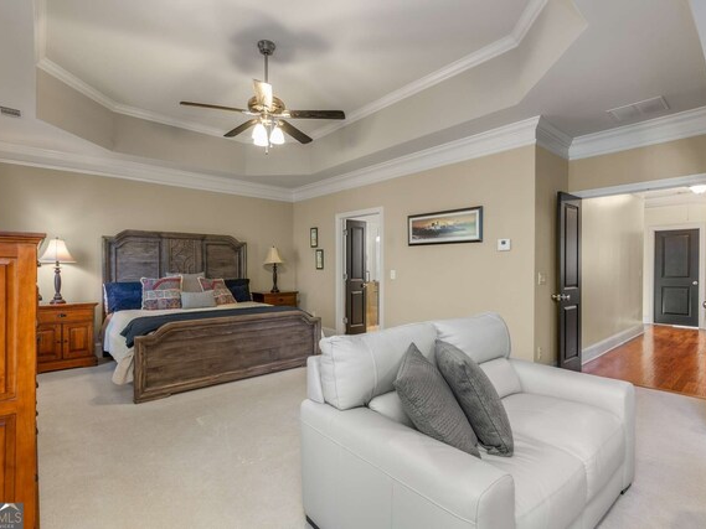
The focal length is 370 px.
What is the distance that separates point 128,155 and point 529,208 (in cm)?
489

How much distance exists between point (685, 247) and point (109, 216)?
33.5 feet

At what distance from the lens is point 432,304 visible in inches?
187

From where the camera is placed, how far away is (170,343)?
3532 mm

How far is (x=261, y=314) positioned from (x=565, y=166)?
3.92m

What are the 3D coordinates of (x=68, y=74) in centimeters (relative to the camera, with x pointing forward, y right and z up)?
(369, -290, 194)

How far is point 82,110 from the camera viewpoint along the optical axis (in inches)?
158

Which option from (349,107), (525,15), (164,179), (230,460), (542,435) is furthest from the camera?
(164,179)

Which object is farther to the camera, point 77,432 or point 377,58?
point 377,58

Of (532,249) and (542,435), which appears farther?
(532,249)

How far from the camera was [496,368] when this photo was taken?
232cm

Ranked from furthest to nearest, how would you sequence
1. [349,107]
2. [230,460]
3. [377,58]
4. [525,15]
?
1. [349,107]
2. [377,58]
3. [525,15]
4. [230,460]

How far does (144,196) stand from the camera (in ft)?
17.5

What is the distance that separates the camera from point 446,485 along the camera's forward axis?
1114mm

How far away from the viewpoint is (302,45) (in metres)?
3.29

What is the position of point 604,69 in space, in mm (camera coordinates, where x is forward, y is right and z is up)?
(2901, 1923, 1491)

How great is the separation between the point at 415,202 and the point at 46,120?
4.17m

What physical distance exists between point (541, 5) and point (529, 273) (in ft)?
7.65

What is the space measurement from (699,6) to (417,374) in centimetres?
229

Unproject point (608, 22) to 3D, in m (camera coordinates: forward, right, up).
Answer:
(2.35, 1.58, 1.50)

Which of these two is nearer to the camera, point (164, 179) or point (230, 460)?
point (230, 460)

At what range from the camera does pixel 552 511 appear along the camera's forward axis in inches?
53.1

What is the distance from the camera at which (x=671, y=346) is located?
5.83 metres
